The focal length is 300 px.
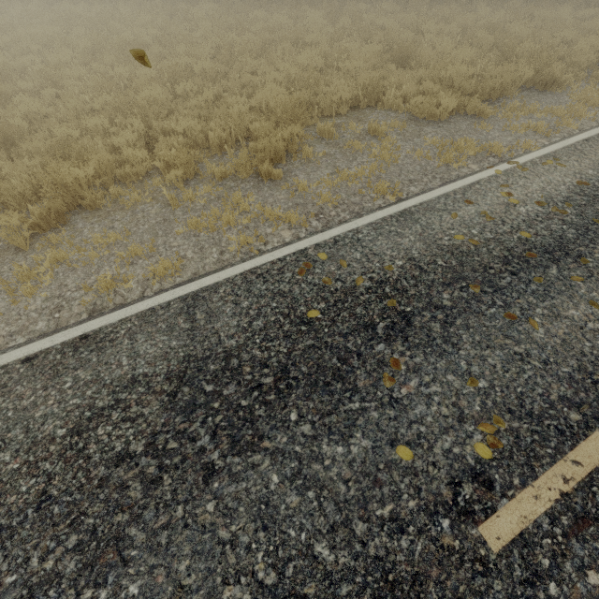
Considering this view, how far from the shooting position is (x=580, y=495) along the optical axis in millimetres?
2434

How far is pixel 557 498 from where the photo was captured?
2424 mm

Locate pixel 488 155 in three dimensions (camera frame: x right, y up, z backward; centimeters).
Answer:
(378, 288, -600)

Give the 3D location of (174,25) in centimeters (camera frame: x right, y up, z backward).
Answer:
(-444, 973, -1064)

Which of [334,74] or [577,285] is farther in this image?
[334,74]

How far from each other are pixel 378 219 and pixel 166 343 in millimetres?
3504

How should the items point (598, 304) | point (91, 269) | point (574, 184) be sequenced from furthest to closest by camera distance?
1. point (574, 184)
2. point (91, 269)
3. point (598, 304)

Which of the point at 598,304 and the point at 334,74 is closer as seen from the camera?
the point at 598,304

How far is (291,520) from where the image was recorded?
2.37 m

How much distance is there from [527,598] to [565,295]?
10.2ft

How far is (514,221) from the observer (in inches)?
178

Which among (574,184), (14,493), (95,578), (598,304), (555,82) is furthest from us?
(555,82)

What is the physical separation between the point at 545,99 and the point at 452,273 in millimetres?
7283

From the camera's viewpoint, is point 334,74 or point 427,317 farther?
point 334,74

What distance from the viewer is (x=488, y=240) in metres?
4.28

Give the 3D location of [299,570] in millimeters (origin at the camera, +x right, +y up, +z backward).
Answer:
(-3, -1988, -2197)

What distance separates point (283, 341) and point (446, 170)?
189 inches

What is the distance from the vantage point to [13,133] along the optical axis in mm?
6305

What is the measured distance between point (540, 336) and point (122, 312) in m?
4.89

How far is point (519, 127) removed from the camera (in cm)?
671

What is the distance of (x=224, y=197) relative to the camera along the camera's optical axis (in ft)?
17.6

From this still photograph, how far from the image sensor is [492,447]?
263 centimetres

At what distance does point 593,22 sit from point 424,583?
16373 mm
